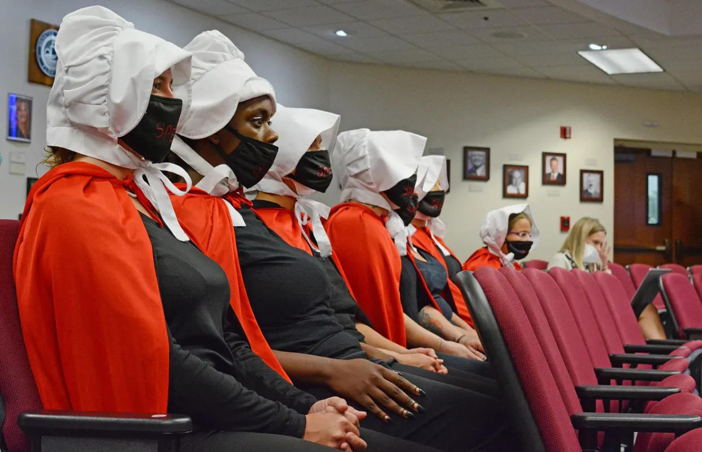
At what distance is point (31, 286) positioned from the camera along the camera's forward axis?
146cm

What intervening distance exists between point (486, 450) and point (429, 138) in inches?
302

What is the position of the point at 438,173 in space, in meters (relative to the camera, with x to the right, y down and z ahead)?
(0.53, -0.31, 4.62)

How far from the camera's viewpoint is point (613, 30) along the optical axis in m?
7.63

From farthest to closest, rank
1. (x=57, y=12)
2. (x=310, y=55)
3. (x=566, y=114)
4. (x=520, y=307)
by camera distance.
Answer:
1. (x=566, y=114)
2. (x=310, y=55)
3. (x=57, y=12)
4. (x=520, y=307)

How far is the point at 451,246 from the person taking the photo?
985 cm

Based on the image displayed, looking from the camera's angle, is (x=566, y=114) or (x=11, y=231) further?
(x=566, y=114)

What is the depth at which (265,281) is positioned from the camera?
225 cm

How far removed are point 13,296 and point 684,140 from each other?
1071 cm

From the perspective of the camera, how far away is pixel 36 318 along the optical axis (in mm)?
1461

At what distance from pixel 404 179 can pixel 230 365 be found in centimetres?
193

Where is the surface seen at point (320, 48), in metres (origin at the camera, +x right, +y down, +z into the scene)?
(-0.34, -1.96, 8.51)

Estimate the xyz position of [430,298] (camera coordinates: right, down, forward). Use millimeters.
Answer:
(386, 348, 3703)

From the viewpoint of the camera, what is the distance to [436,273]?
3959mm

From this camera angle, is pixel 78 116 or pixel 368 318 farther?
pixel 368 318

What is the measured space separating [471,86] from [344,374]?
8118 mm

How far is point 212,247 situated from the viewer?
6.85ft

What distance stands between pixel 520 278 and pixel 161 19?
5.07 m

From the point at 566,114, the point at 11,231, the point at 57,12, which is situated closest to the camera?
the point at 11,231

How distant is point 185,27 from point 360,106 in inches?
116

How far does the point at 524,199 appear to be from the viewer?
10.1m

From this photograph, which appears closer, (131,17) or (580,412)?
(580,412)

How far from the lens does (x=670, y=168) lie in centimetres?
1129
